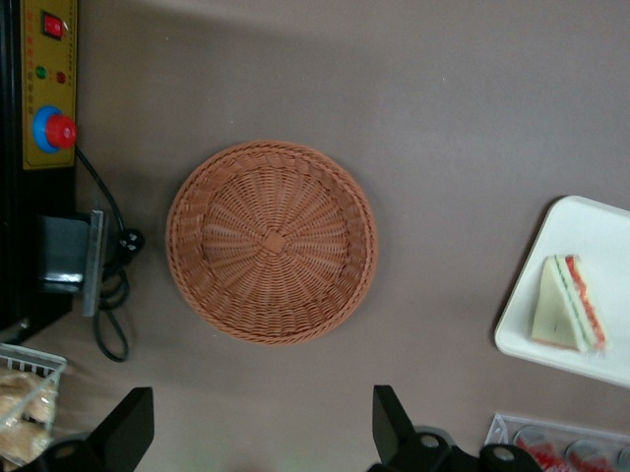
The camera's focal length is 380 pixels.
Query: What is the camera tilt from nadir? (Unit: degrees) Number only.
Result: 13
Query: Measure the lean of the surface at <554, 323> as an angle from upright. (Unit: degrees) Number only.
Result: 75
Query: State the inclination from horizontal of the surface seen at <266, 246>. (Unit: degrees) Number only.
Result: 1
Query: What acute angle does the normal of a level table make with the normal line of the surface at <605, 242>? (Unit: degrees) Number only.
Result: 1
